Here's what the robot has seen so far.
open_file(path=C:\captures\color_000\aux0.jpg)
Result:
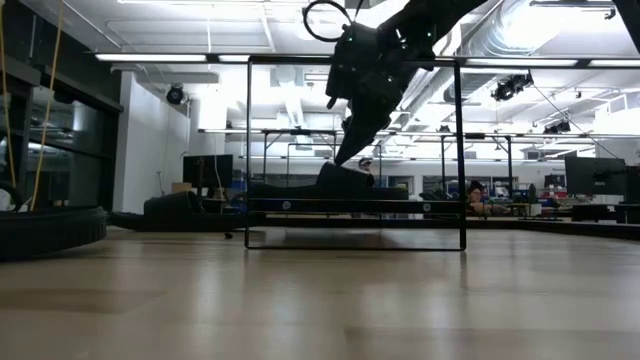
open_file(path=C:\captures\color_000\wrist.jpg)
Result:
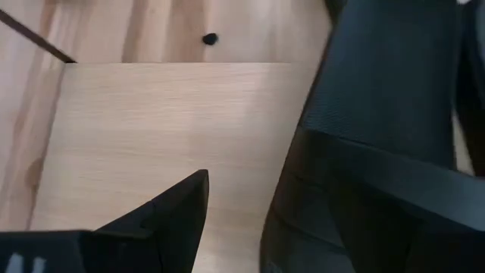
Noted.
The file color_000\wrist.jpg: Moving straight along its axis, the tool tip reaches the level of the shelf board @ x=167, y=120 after eighty-four millimetres.
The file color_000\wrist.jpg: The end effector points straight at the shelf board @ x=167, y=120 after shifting seventy-two millimetres to the left and one millimetre up.
